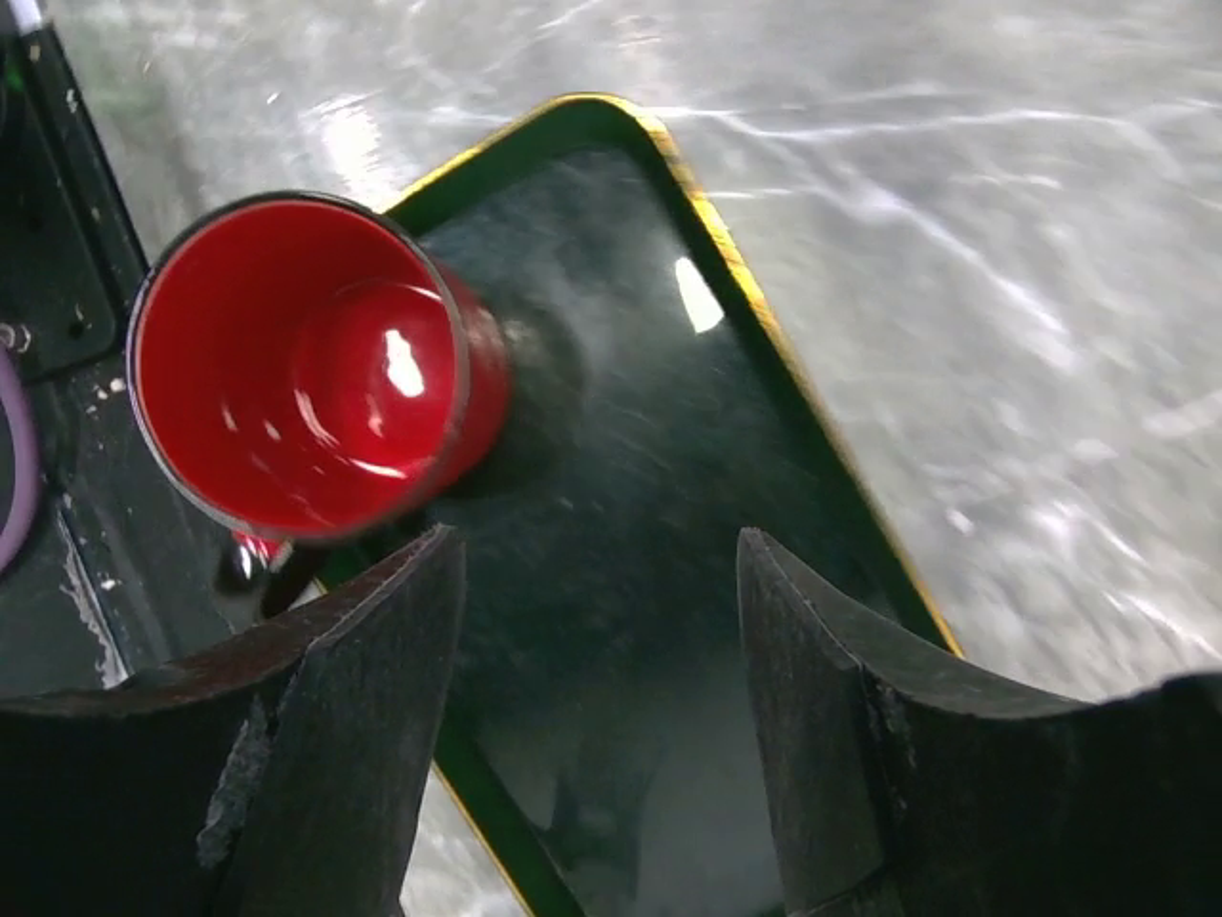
From the red cup at (319, 373) to the black tray at (600, 755) it is 7 in.
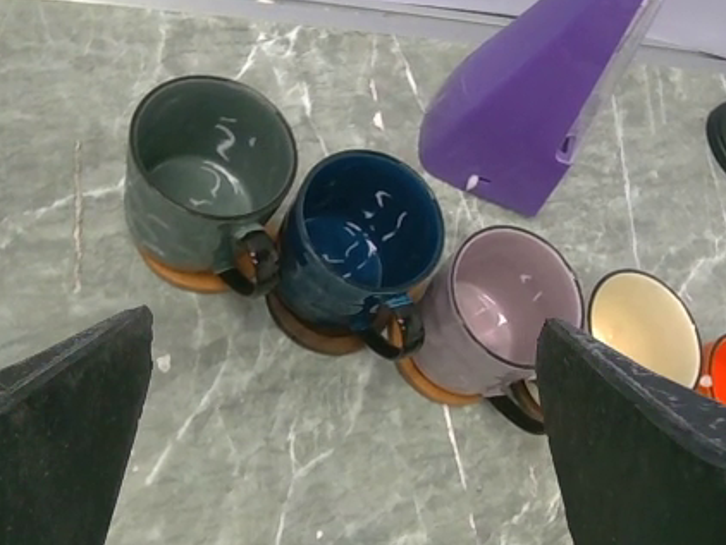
From the dark green-grey cup at (212, 160) to the orange-brown coaster at (334, 344) it is 6 in.
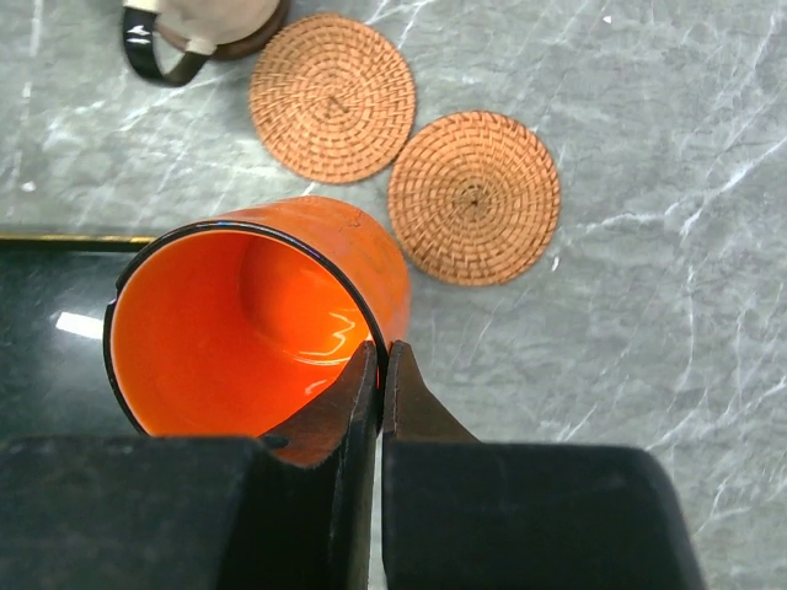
From the woven coaster at (474, 189) to the orange cup at (244, 310) it is 6 in.
